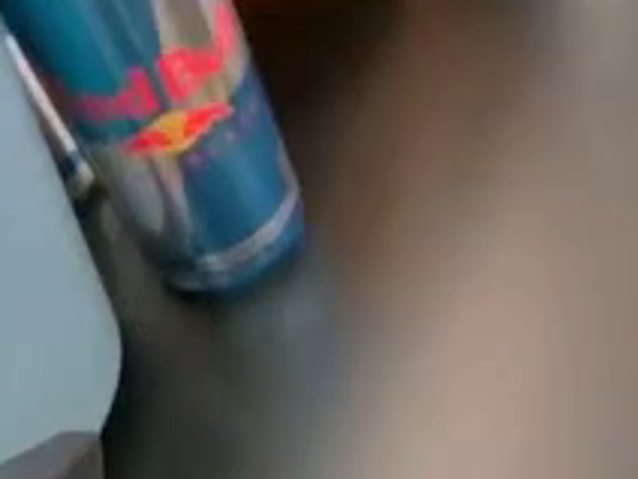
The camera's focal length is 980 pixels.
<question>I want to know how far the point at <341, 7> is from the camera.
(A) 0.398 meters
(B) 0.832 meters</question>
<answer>(A) 0.398 meters</answer>
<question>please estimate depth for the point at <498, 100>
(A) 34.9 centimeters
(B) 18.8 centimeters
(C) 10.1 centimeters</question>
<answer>(A) 34.9 centimeters</answer>
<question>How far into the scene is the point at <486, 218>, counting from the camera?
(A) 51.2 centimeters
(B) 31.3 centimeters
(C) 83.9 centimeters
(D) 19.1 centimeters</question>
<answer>(B) 31.3 centimeters</answer>
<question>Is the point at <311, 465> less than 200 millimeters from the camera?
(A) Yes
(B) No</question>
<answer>(B) No</answer>
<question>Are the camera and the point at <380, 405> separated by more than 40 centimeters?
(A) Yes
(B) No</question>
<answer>(B) No</answer>
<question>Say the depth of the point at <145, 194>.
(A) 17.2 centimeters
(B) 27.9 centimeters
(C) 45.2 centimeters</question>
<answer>(B) 27.9 centimeters</answer>
